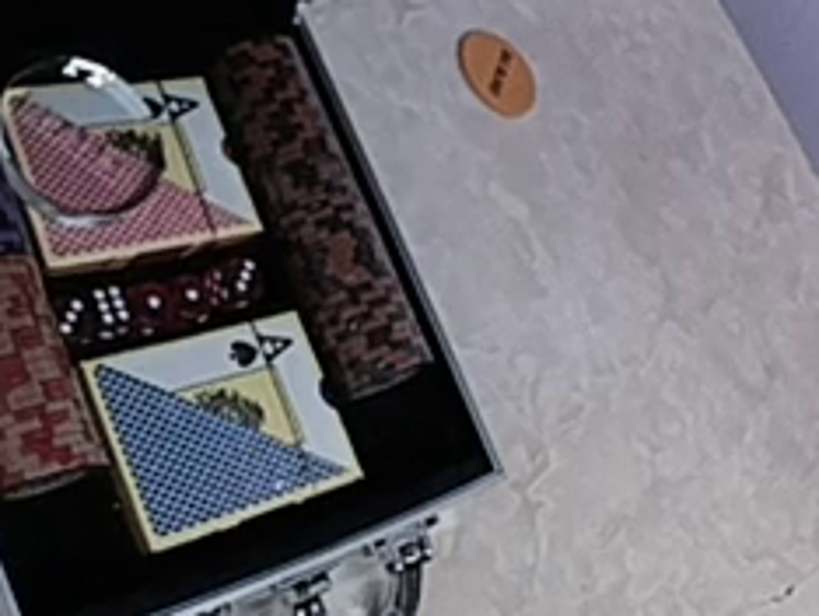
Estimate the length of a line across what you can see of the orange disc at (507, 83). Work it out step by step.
Real size ≈ 4.8 cm
Endpoints: (464, 40), (531, 107)
Size in the image = sqrt((531 - 464)^2 + (107 - 40)^2) = 95 px
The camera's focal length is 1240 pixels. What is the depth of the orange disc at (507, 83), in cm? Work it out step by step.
Distance = focal length * real size / size in the image = 1240 * 4.8 / 95 = 62.7 cm
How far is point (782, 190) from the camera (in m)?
0.729
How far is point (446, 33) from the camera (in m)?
0.613
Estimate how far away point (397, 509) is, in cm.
41.4
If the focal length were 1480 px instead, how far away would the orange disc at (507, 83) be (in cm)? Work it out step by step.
Distance = focal length * real size / size in the image = 1480 * 4.8 / 95 = 74.8 cm
